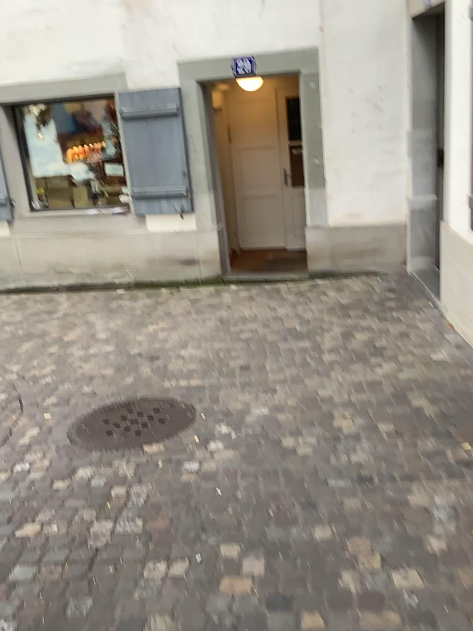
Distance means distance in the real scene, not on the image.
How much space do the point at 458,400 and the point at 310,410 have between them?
786mm

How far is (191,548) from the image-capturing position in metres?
2.63

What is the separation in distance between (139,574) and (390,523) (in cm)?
96

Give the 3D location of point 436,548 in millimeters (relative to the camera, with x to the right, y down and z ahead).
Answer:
(703, 821, 2439)

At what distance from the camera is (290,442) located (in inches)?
135

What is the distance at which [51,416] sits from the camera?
13.6 ft

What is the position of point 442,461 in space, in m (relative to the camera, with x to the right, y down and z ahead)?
(0.91, 0.65, 3.05)

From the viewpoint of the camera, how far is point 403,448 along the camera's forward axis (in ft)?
10.5

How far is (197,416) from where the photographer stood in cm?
387

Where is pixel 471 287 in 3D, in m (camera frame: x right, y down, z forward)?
(1.53, -0.18, 4.46)

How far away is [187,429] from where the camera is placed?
3715 mm

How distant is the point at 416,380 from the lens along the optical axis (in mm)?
3980

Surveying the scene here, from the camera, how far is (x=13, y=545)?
111 inches

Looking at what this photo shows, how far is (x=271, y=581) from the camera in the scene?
239cm
